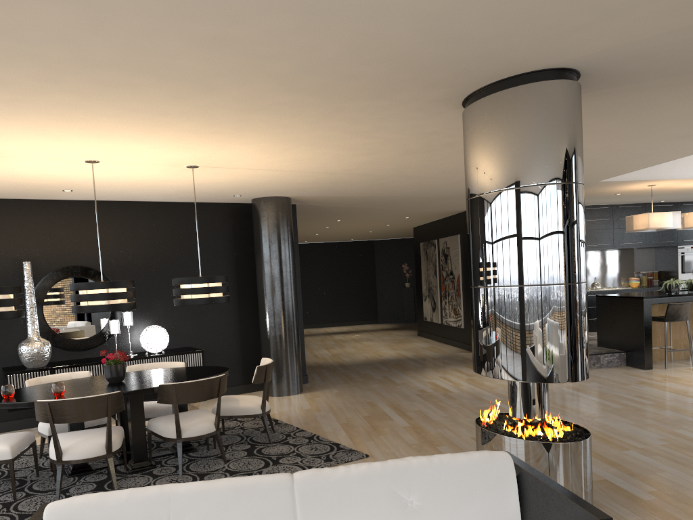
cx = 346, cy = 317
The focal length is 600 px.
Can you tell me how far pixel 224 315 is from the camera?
846 cm

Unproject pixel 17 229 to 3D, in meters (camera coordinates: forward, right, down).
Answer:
(7.06, -3.89, -1.03)

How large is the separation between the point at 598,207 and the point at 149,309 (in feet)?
28.8

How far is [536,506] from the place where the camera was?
2.44m

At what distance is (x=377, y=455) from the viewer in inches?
210

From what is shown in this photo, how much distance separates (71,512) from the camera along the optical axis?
229cm

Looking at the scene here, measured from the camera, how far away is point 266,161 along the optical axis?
569 centimetres

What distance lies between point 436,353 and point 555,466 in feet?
26.5

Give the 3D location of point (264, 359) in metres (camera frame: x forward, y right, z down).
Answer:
(6.24, -0.86, 0.44)

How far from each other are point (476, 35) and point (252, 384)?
258 inches

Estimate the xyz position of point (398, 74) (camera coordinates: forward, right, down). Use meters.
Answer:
(3.41, 0.30, -1.39)

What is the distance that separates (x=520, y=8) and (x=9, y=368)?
6579mm

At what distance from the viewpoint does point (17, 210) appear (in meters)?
7.06

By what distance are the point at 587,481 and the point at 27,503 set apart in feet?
13.2

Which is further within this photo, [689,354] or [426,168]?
[689,354]

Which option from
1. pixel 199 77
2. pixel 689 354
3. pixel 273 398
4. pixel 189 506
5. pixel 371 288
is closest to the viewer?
pixel 189 506

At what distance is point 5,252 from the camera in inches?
276

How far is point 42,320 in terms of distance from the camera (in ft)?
23.7

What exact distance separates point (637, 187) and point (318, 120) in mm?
6932

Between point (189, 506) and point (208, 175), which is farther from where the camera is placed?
point (208, 175)

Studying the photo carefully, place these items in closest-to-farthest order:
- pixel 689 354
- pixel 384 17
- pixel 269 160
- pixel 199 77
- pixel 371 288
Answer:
pixel 384 17, pixel 199 77, pixel 269 160, pixel 689 354, pixel 371 288

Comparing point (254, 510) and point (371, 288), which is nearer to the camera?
point (254, 510)

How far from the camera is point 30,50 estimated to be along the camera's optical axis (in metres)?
2.79
